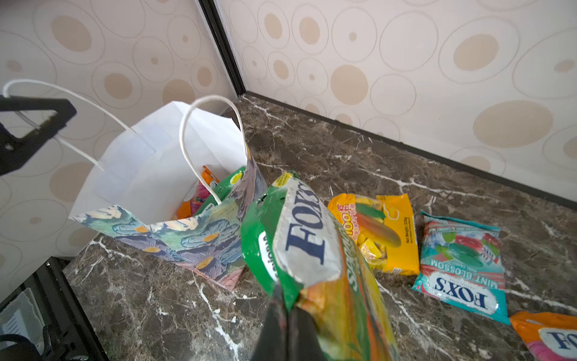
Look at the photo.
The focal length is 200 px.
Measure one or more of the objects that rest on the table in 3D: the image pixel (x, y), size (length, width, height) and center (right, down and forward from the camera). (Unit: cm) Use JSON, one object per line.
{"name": "teal candy bag", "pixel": [461, 266], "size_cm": [14.3, 12.8, 3.9], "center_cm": [29.9, 13.3, 35.9]}

